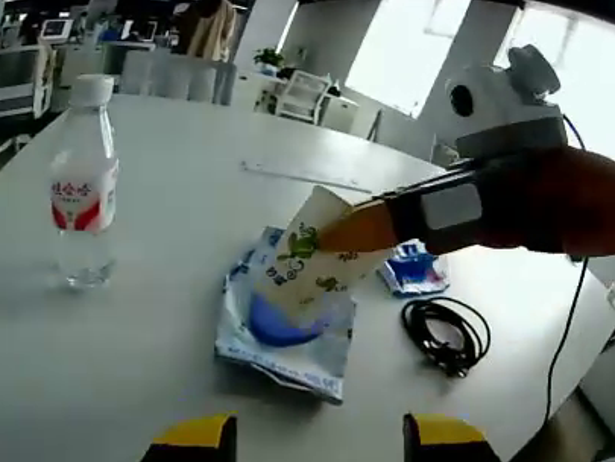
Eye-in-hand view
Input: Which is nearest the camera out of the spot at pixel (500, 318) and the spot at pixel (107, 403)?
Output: spot at pixel (107, 403)
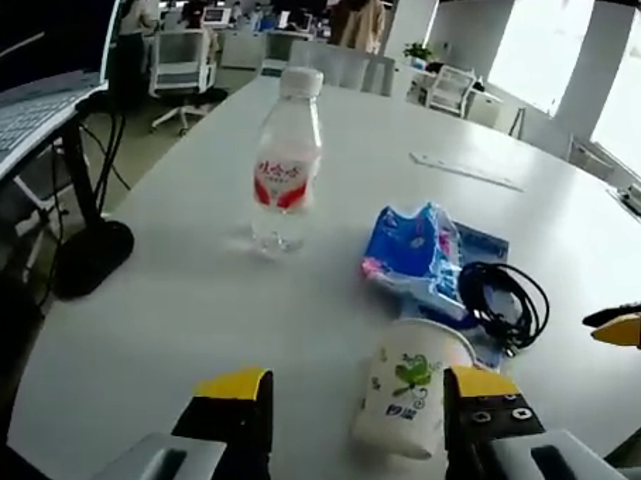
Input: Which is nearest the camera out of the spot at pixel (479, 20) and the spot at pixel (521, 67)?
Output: spot at pixel (521, 67)
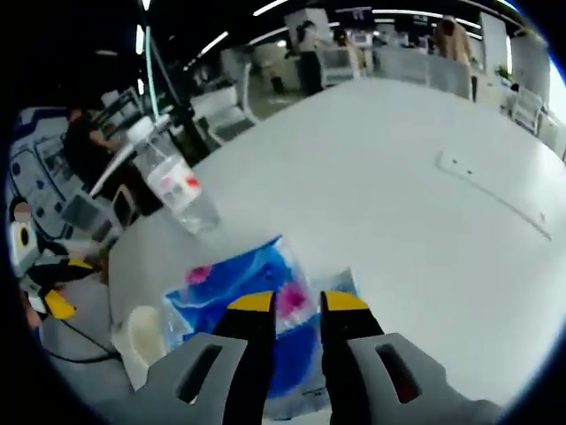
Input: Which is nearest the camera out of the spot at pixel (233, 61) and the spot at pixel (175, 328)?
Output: spot at pixel (175, 328)
